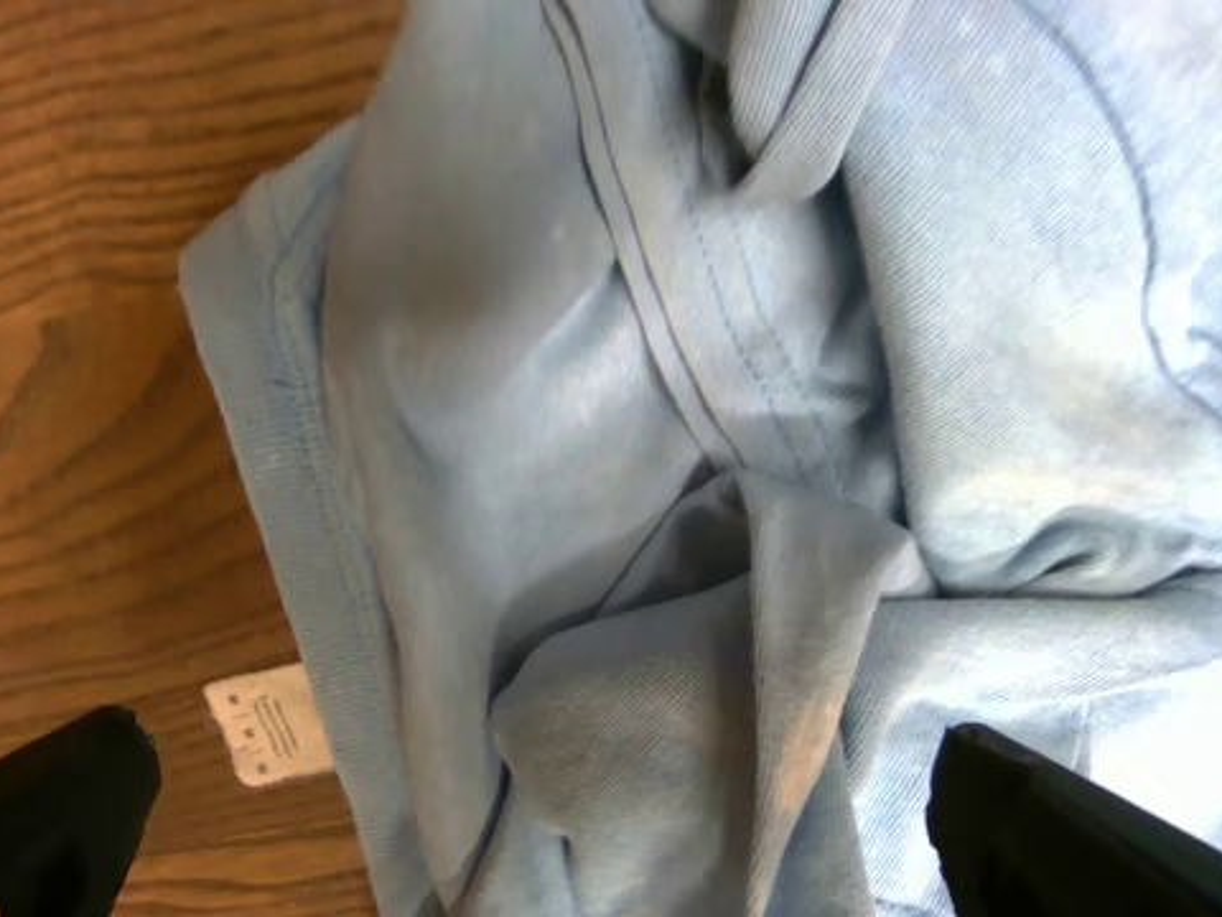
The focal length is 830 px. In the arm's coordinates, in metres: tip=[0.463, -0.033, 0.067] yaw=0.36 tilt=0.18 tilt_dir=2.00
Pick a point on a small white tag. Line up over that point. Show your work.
Small white tag: at (266, 711)
Where the gripper would land: (541, 554)
Gap right in the image ≈ -0.059 m
Gap up in the image ≈ -0.043 m
Image right, in the arm's axes = (cos(yaw), sin(yaw)) = (cos(0.36), sin(0.36)) = (0.936, 0.352)
Image up, in the arm's axes = (-sin(yaw), cos(yaw)) = (-0.352, 0.936)
Move = gap right × image right + gap up × image up = -0.059 × (0.936, 0.352) + (-0.043) × (-0.352, 0.936) = (-0.040, -0.061) m
New position = tip + move = (0.463, -0.033) + (-0.040, -0.061) = (0.423, -0.094) m
Length of the move = √((-0.040)² + (-0.061)²) = 0.073 m
Lined up before the move (within 0.02 m)? 0.073 ≥ 0.02, so no
